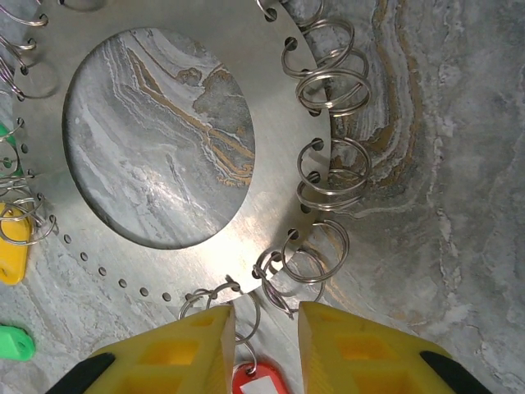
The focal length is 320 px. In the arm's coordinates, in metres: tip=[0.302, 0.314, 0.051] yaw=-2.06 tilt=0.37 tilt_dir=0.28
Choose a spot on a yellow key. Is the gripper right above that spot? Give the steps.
Yellow key: at (13, 254)
Going straight down, the gripper lands at: (289, 272)
Gap right in the image ≈ -0.142 m
Gap up in the image ≈ -0.003 m
Image right, in the arm's axes = (cos(yaw), sin(yaw)) = (cos(-2.06), sin(-2.06)) = (-0.470, -0.883)
Image up, in the arm's axes = (-sin(yaw), cos(yaw)) = (0.883, -0.470)
Move = gap right × image right + gap up × image up = -0.142 × (-0.470, -0.883) + (-0.003) × (0.883, -0.470) = (0.064, 0.127) m
Target = tip + move = (0.302, 0.314) + (0.064, 0.127) = (0.366, 0.441) m
Distance to move = √(0.064² + 0.127²) = 0.142 m
Lined up (within 0.02 m)? 0.142 ≥ 0.02, so no
